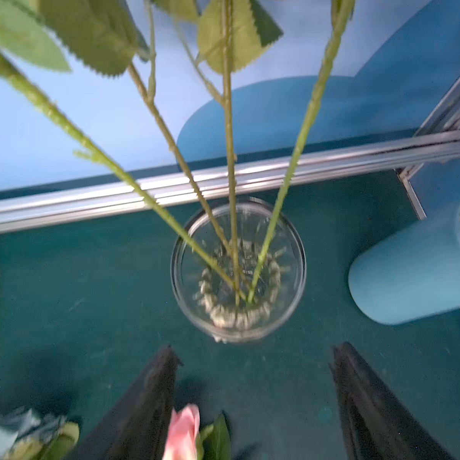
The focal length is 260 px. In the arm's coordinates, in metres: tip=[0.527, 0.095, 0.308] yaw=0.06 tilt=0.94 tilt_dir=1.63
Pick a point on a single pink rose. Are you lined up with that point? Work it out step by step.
Single pink rose: at (185, 434)
Spot straight below the gripper: (253, 363)
Offset right in the picture ≈ -0.079 m
Offset up in the picture ≈ -0.067 m
Picture right, in the arm's axes = (cos(yaw), sin(yaw)) = (cos(0.06), sin(0.06)) = (0.998, 0.060)
Picture up, in the arm's axes = (-sin(yaw), cos(yaw)) = (-0.060, 0.998)
Move = offset right * picture right + offset up * picture up = -0.079 * (0.998, 0.060) + (-0.067) * (-0.060, 0.998) = (-0.075, -0.072) m
Target = tip + move = (0.527, 0.095) + (-0.075, -0.072) = (0.452, 0.023) m
Distance to move = sqrt((-0.075)^2 + (-0.072)^2) = 0.104 m
Lined up (within 0.02 m)? 0.104 >= 0.02, so no
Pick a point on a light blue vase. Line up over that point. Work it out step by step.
Light blue vase: at (411, 271)
Spot straight below the gripper: (253, 363)
Offset right in the picture ≈ 0.160 m
Offset up in the picture ≈ 0.080 m
Picture right, in the arm's axes = (cos(yaw), sin(yaw)) = (cos(0.06), sin(0.06)) = (0.998, 0.060)
Picture up, in the arm's axes = (-sin(yaw), cos(yaw)) = (-0.060, 0.998)
Move = offset right * picture right + offset up * picture up = 0.160 * (0.998, 0.060) + 0.080 * (-0.060, 0.998) = (0.155, 0.089) m
Target = tip + move = (0.527, 0.095) + (0.155, 0.089) = (0.682, 0.184) m
Distance to move = sqrt(0.155^2 + 0.089^2) = 0.179 m
Lined up already (within 0.02 m)? 0.179 >= 0.02, so no
